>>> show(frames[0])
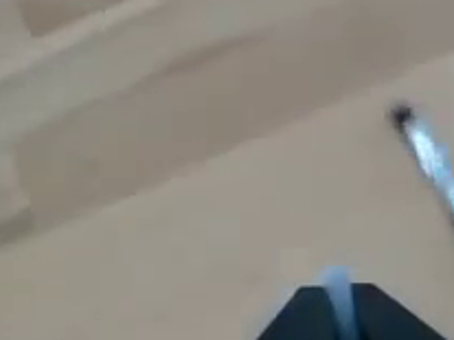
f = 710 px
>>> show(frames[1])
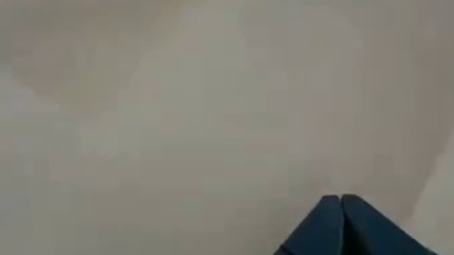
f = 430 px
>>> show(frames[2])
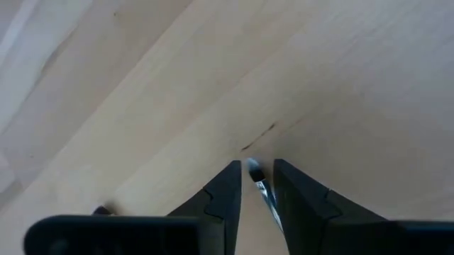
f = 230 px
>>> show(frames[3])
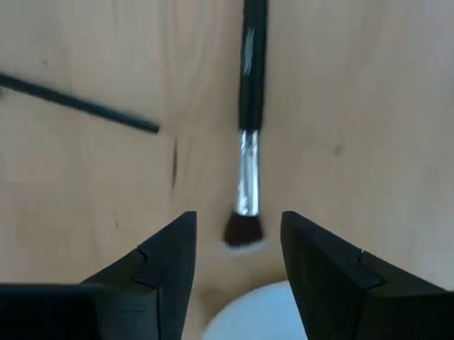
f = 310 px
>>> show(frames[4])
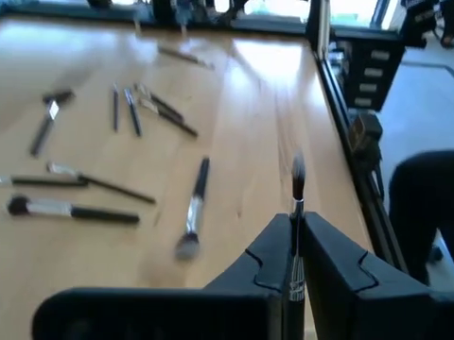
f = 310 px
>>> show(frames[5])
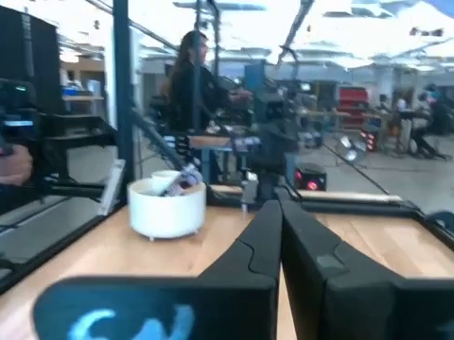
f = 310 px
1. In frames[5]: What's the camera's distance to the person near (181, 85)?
About 2.290 m.
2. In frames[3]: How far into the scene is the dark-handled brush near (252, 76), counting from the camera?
Close to 0.152 m.
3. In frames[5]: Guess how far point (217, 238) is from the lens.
0.610 m from the camera.
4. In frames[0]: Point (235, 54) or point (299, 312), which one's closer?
Point (299, 312) sits closer.
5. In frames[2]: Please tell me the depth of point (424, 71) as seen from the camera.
Roughly 0.086 m from the viewpoint.
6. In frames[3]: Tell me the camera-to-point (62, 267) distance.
It's about 0.198 m away.
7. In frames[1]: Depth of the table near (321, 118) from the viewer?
I'd say 0.126 m.
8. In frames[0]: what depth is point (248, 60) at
It's about 0.330 m away.
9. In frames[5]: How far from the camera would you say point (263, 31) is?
Somewhere near 4.348 m.
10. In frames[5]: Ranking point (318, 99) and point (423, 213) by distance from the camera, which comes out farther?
Looks like point (318, 99).
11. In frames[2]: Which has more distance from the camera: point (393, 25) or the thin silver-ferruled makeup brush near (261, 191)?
I'd go with the thin silver-ferruled makeup brush near (261, 191).
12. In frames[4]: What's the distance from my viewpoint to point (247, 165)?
It's 0.412 m away.
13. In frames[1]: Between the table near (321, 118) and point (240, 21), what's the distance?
I'd say 0.041 m.
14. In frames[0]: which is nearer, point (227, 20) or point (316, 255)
Point (316, 255), it seems.
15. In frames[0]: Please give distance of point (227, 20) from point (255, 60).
About 0.026 m.
